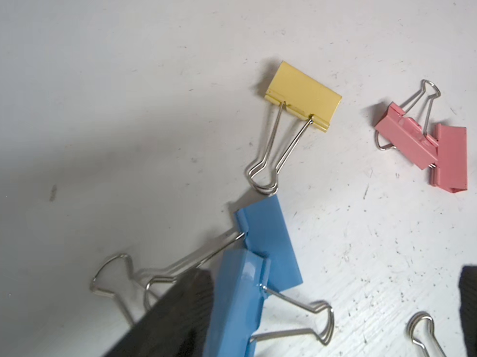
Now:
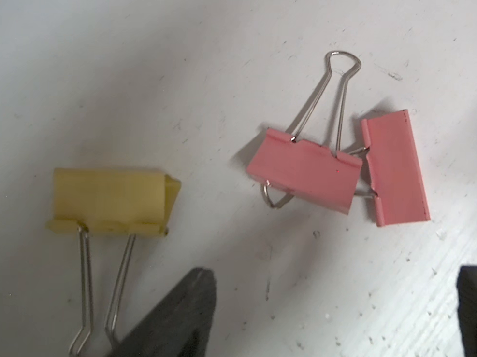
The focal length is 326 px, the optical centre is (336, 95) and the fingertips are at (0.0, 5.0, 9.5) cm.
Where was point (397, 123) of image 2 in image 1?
[459, 133]
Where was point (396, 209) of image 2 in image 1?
[448, 178]
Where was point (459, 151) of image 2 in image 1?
out of view
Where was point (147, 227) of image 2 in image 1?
[319, 122]
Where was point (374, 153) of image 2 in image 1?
[442, 144]
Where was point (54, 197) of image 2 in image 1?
[274, 77]
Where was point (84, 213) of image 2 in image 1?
[288, 97]
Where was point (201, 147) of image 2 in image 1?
[345, 94]
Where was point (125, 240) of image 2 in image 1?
[302, 123]
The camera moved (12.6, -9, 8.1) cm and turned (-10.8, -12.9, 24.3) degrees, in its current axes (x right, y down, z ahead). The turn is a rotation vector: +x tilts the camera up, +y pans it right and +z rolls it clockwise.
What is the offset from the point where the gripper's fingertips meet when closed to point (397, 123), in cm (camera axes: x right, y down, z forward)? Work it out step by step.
Match in image 1: (459, 133)
Lens distortion: small
Corrected for the turn = (459, 133) rotated by (10.8, 12.9, -24.3) degrees = (544, -5)
Parallax in x = 544 - 397 = 147 px
Pixels from centre = 544 - 336 = 208 px
Depth = (focal length · move right - pixels from centre · move ahead) / parallax = (326 · 12.6 - 208 · 8.1) / 147 = (4107.6 - 1684.8) / 147 = 2422.8 / 147 = 16.5 cm
Right of the camera = (x - centre x) · depth / focal length = (397 - 336) · 16.5 / 326 = 3.1 cm
Down from the camera = (y - centre y) · depth / focal length = (123 - 95) · 16.5 / 326 = 1.4 cm
From the fingertips = (right, down, depth) - fingertips = (3.1, 1.4, 16.5) - (0.0, 5.0, 9.5) = (3.1, -3.6, 7.0) cm
Between the fingers? no
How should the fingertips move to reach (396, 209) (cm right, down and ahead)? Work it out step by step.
Match in image 1: (448, 178)
Lens distortion: small
Corrected for the turn = (448, 178) rotated by (10.8, 12.9, -24.3) degrees = (549, 48)
Parallax in y = 48 - 209 = -161 px
Pixels from centre = 48 - 95 = -47 px
Depth = (focal length · move down - pixels from centre · move ahead) / parallax = (326 · (-9) - (-47) · 8.1) / (-161) = (-2934 - (-380.7)) / (-161) = -2553.3 / (-161) = 15.9 cm
Right of the camera ≈ 2.9 cm
Down from the camera ≈ 5.2 cm
From the fingertips = (right, down, depth) - fingertips = (2.9, 5.2, 15.9) - (0.0, 5.0, 9.5) = (2.9, 0.2, 6.4) cm
Between the fingers? no
